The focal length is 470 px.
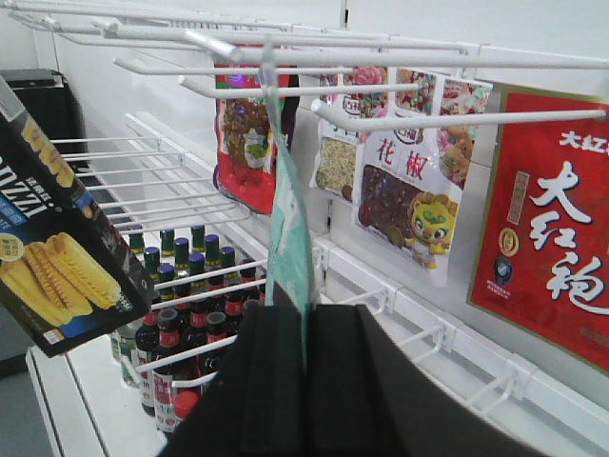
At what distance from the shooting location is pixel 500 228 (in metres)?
0.432

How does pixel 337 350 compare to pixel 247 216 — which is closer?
pixel 337 350

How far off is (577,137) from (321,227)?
1.397 ft

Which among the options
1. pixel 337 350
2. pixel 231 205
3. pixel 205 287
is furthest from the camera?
pixel 231 205

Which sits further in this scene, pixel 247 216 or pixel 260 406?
pixel 247 216

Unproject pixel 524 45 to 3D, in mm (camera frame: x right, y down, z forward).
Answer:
(193, -146, 415)

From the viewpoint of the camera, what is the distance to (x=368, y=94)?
462mm

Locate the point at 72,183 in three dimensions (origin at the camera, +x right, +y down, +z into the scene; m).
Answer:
(-0.155, -0.019, 0.316)

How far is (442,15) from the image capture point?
1.564 ft

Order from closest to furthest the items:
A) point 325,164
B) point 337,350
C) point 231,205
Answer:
point 337,350 < point 325,164 < point 231,205

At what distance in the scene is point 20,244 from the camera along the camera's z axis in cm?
31.9

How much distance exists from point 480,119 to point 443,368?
0.418 metres

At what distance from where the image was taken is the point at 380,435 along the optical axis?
7.1cm

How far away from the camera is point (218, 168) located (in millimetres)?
773

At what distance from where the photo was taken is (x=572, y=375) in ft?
1.493

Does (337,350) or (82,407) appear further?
(82,407)

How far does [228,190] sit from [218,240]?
0.288 meters

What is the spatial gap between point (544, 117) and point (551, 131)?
94 millimetres

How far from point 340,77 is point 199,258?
538mm

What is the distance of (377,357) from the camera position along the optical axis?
89 mm

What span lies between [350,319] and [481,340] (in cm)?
45.5

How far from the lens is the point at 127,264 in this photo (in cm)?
35.0

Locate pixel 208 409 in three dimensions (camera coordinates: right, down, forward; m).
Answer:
(-0.015, 0.031, 0.075)
